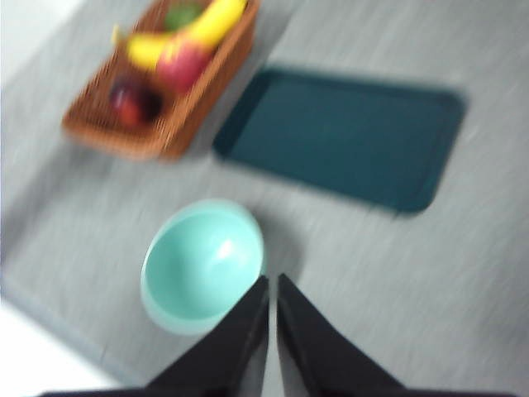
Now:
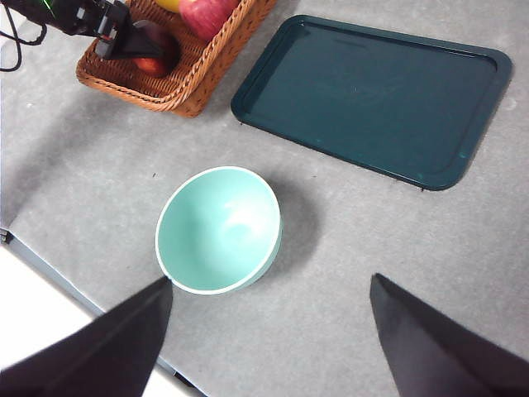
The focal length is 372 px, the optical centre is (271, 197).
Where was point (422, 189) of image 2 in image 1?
[396, 216]
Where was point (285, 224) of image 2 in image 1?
[269, 256]
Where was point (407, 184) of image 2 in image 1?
[381, 212]
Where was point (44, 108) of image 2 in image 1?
[30, 157]
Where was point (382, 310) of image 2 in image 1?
on the gripper
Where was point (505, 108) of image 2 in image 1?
[462, 140]
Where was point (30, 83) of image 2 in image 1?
[17, 134]
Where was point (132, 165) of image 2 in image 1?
[118, 207]
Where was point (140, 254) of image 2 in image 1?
[127, 294]
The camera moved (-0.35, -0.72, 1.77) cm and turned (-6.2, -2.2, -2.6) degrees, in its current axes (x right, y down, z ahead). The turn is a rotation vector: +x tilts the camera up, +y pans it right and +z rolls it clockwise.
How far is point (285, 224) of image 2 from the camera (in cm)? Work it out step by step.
In image 1: (269, 256)
Lens distortion: small
Corrected for the turn = (269, 256) rotated by (6.2, 2.2, 2.6) degrees = (282, 215)
Parallax in y = 215 - 224 = -9 px, too small to triangulate
Depth by eye ≈ 37.2 cm
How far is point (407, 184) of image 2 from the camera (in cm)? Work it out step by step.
In image 1: (381, 212)
Lens distortion: small
Corrected for the turn = (381, 212) rotated by (6.2, 2.2, 2.6) degrees = (397, 177)
Parallax in x = 397 - 407 = -10 px
Pixels from centre = 397 - 271 = 126 px
Depth = (focal length × move right - pixels from centre × move ahead) / parallax = (372 × (-0.35) - 126 × 1.77) / (-10) = (-130.2 - 223.02) / (-10) = -353.22 / (-10) = 35.3 cm
